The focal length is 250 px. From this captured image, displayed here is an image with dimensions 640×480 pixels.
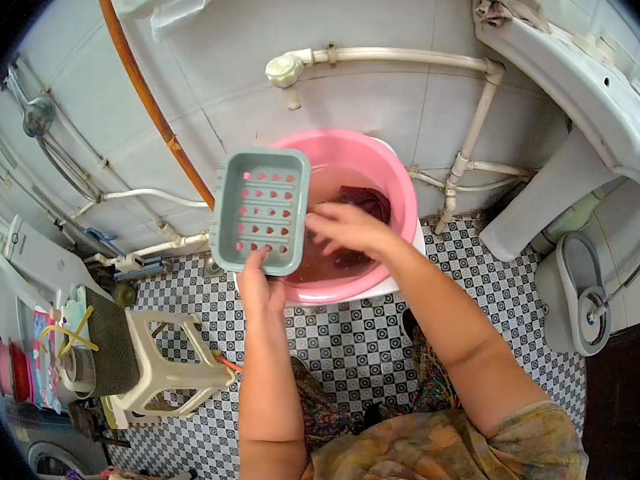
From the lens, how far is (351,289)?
0.383 m

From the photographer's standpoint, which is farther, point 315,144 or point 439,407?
point 315,144

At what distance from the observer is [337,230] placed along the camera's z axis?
0.312 metres

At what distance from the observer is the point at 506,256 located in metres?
0.714

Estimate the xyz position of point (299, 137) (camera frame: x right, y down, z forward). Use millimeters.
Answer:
(-47, -222, 499)

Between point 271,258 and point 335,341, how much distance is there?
18.64 inches

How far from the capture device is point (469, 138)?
46.4cm

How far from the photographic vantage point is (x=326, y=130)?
0.481 m

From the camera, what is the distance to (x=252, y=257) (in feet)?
1.054

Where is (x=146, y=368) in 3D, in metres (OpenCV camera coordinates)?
(-0.434, 0.305, 0.427)

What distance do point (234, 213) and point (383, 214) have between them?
0.877ft

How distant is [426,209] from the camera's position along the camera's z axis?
83.4 cm

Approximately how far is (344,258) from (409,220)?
0.439 ft

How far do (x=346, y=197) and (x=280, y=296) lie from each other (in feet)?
0.840

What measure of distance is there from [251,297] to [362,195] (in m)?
0.296

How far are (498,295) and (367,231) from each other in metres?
0.723

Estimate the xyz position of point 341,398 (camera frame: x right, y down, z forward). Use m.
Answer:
(0.060, 0.499, 0.657)

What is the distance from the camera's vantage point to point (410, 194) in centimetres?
40.6

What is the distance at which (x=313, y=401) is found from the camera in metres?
0.346
